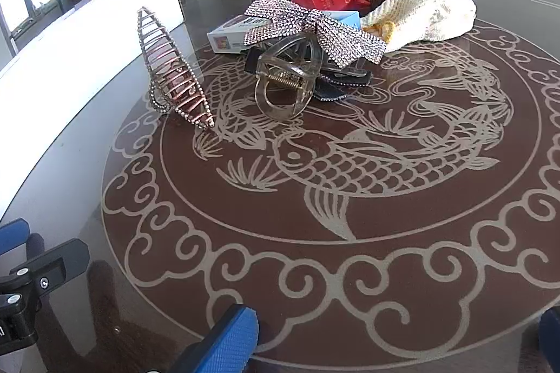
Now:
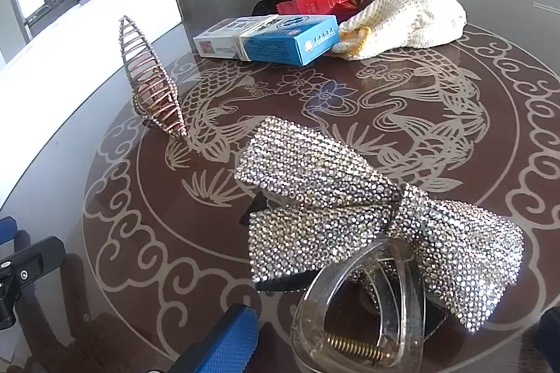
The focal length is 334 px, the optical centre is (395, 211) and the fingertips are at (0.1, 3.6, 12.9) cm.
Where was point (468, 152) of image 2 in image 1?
[500, 134]
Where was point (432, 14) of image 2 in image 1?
[448, 9]
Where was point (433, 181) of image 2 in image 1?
[473, 160]
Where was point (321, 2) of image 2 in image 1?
out of view
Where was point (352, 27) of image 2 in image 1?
[371, 22]
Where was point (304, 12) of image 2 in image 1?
[319, 8]
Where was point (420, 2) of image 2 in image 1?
out of view
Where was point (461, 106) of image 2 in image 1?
[485, 94]
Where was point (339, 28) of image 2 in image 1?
[360, 23]
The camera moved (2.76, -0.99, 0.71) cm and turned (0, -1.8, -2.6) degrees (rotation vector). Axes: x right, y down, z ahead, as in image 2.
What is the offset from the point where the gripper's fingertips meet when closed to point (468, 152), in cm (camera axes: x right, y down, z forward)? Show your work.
Match in image 1: (500, 134)
Lens distortion: too large to triangulate
Estimated depth ≈ 16.7 cm
Right of the camera ≈ 3.8 cm
Down from the camera ≈ -3.1 cm
From the fingertips = (right, down, depth) − fingertips = (3.8, -3.1, 16.7) − (0.1, 3.6, 12.9) = (3.7, -6.7, 3.8) cm
Would the fingertips close on that exact spot? no
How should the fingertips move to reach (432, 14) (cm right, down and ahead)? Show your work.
Match in image 1: (448, 9)
Lens distortion: too large to triangulate
Estimated depth ≈ 20.8 cm
Right of the camera ≈ 2.6 cm
Down from the camera ≈ -14.1 cm
From the fingertips = (right, down, depth) − fingertips = (2.6, -14.1, 20.8) − (0.1, 3.6, 12.9) = (2.5, -17.7, 7.9) cm
Would the fingertips close on that exact spot? no
